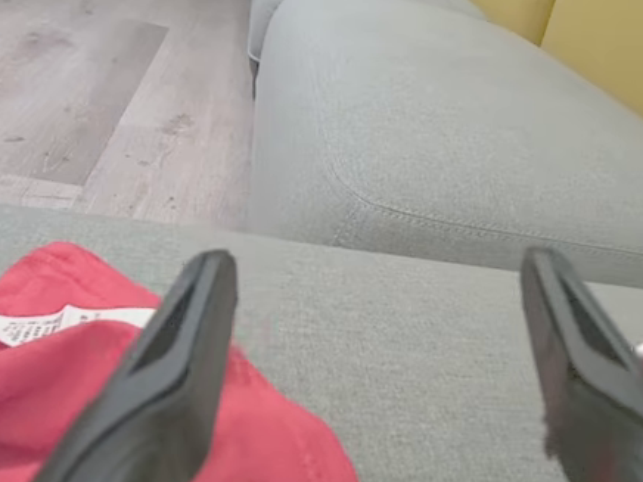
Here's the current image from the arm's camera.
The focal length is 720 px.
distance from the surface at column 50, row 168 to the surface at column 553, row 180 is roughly 0.887m
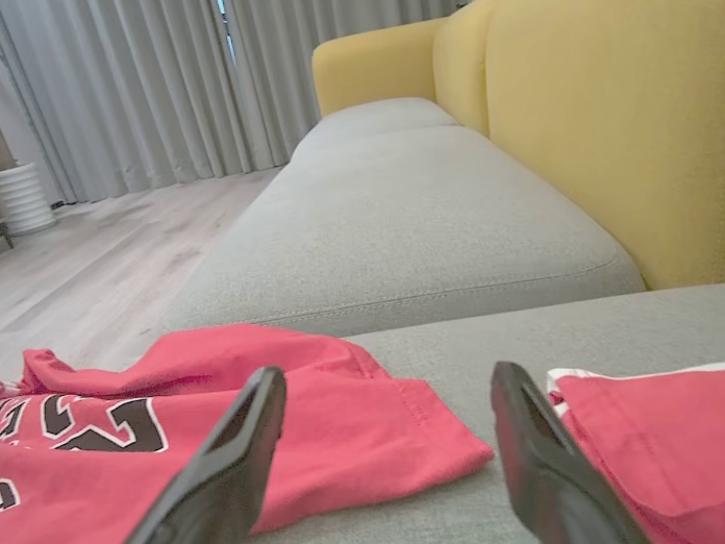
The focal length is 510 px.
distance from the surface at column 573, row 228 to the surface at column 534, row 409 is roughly 0.553m
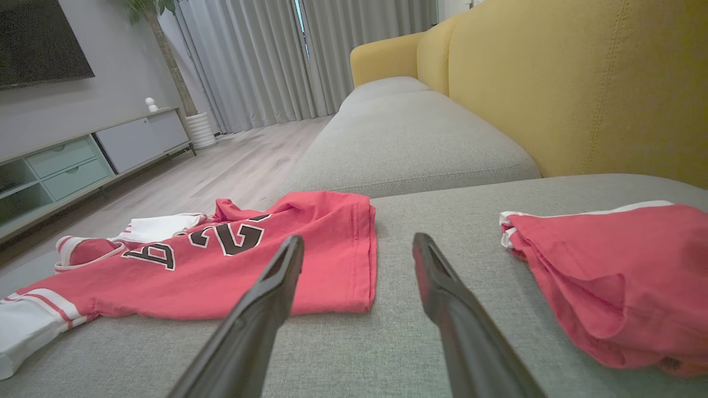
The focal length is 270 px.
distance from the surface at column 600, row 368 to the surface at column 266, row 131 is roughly 3.487m
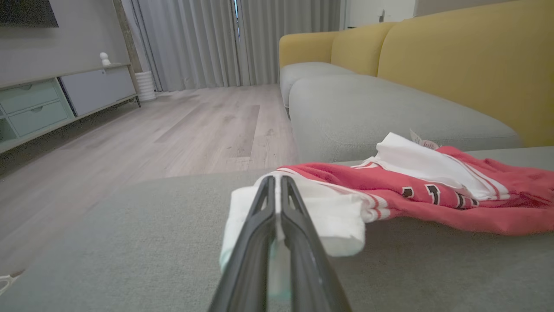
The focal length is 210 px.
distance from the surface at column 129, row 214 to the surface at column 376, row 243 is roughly 0.316m
